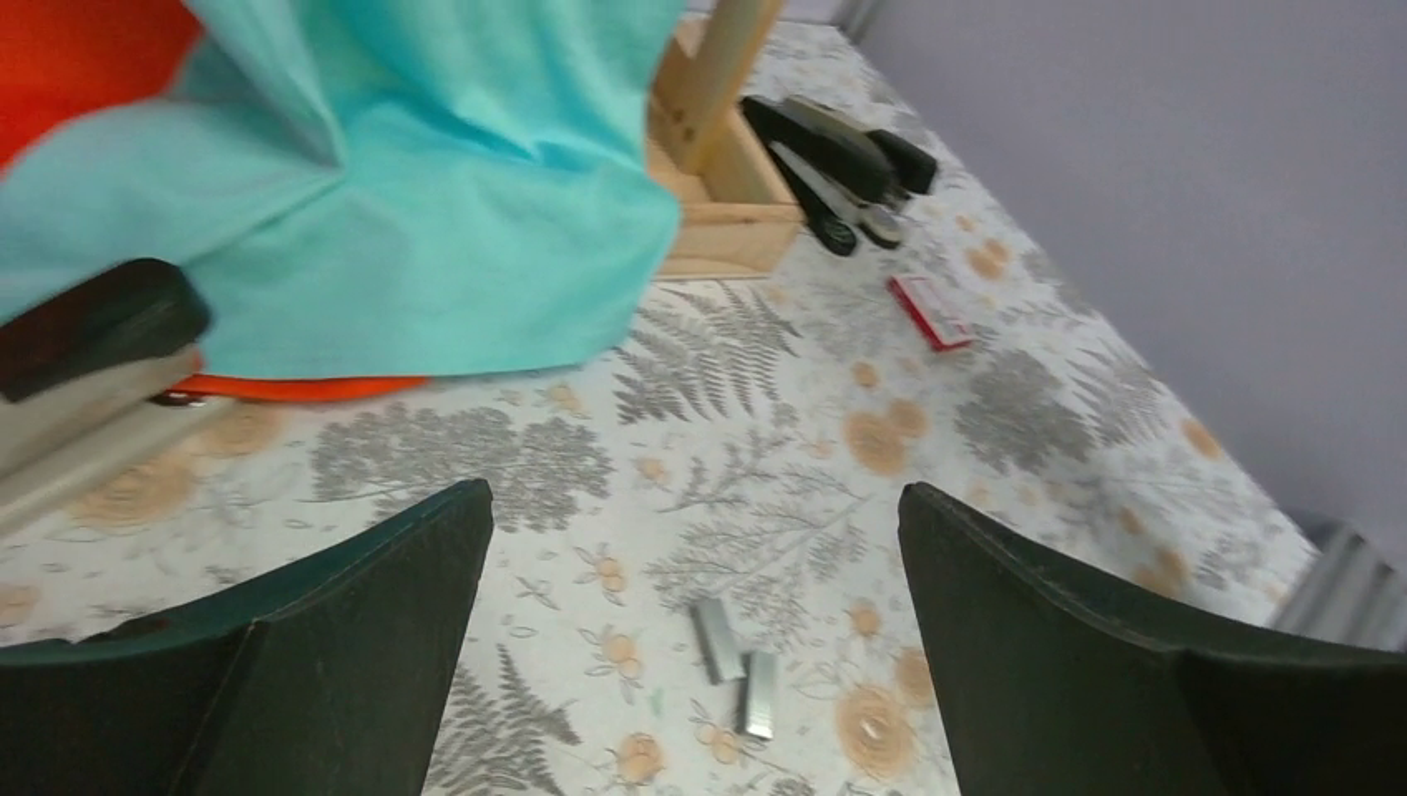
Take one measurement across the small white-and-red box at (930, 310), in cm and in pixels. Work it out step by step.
Physical span ≈ 6.9 cm
Endpoints: (904, 276), (958, 347)
Span in pixels = √((958 - 904)² + (347 - 276)²) = 89 px
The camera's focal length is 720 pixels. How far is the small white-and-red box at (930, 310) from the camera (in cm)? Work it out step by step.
Distance from the camera = focal length × physical span / span in pixels = 720 × 6.9 / 89 = 55.8 cm
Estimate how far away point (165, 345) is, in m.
0.25
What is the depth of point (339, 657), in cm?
8.8
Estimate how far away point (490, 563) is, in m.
0.30
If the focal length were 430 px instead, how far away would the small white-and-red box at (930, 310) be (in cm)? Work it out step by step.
Distance from the camera = focal length × physical span / span in pixels = 430 × 6.9 / 89 = 33.3 cm
